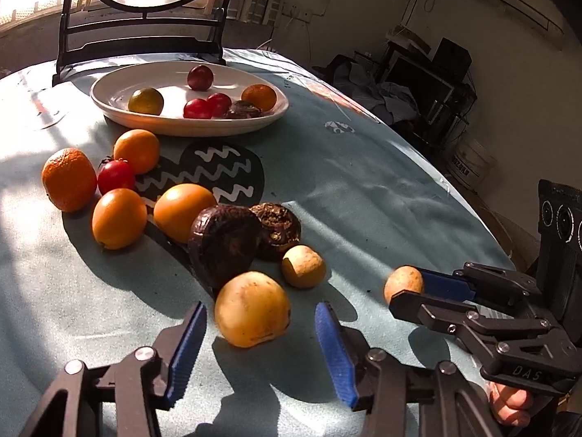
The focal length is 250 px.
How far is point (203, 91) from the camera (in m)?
0.321
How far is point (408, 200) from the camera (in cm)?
26.7
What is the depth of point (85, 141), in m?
0.197
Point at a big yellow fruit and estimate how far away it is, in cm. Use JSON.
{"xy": [253, 309], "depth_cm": 11.0}
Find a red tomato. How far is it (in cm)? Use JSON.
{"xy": [116, 177], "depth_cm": 15.4}
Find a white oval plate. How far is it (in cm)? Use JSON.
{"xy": [195, 129], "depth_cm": 20.3}
